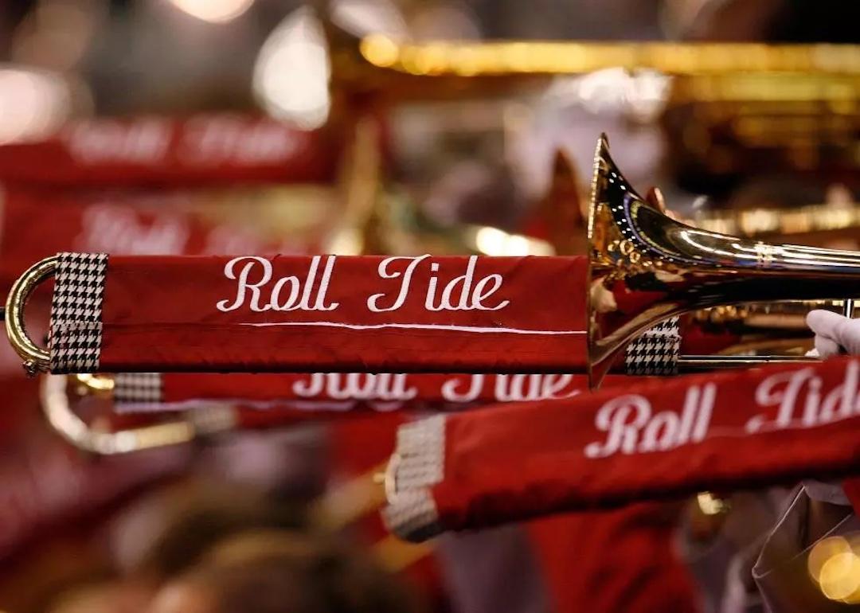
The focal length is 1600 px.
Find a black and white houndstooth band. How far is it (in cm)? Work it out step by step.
Position in the image: (416, 480)
Edges: (408, 540), (426, 419)
Span in the image = √((426 − 408)² + (540 − 419)²) = 122 px
Real span ≈ 10.5 cm
Distance from the camera = focal length × real span ÷ span in the image = 1600 × 10.5 ÷ 122 = 137.7 cm
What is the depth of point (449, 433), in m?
1.364
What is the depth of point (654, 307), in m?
1.343
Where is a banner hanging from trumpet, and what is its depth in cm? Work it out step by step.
Position in the image: (315, 314)
Edges: (53, 314), (582, 314)
Span in the image = 582 − 53 = 529 px
Real span ≈ 44.7 cm
Distance from the camera = focal length × real span ÷ span in the image = 1600 × 44.7 ÷ 529 = 135.2 cm
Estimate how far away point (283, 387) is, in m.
1.594
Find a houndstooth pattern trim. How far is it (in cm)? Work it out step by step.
Position in the image: (77, 312)
Edges: (72, 372), (83, 254)
Span in the image = √((83 − 72)² + (372 − 254)²) = 119 px
Real span ≈ 10.1 cm
Distance from the camera = focal length × real span ÷ span in the image = 1600 × 10.1 ÷ 119 = 135.8 cm
